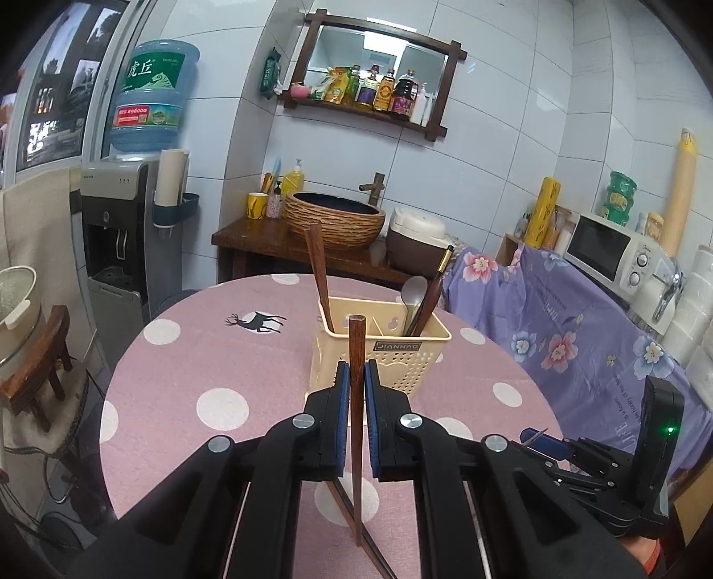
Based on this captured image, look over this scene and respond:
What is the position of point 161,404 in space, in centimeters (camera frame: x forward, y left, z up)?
(26.8, 25.4, -13.7)

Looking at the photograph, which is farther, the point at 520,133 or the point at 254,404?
the point at 520,133

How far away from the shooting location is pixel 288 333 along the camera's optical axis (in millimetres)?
478

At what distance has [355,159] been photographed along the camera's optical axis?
3.749 feet

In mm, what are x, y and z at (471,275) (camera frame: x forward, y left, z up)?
(904, -402, 81)

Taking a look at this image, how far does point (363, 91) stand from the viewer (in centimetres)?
91.7

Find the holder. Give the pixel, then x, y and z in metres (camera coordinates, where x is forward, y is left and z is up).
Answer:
(392,352), at (0.276, -0.036, -0.055)

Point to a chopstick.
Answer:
[357, 428]

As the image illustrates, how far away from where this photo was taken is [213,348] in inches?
15.30

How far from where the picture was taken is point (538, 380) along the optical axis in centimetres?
79.2

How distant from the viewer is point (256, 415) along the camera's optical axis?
311mm

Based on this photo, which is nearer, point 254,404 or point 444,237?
point 254,404

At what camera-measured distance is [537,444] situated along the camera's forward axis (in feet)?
0.622

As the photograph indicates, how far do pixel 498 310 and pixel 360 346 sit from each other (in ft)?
3.093

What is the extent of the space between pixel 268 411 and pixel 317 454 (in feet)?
0.971

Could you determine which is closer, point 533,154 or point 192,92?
point 192,92

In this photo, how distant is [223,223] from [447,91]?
1140mm

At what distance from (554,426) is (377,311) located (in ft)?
1.422

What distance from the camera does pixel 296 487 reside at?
0.176 feet

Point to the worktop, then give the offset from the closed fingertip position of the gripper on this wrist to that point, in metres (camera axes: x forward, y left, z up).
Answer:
(187, 356), offset (0.226, 0.260, -0.054)
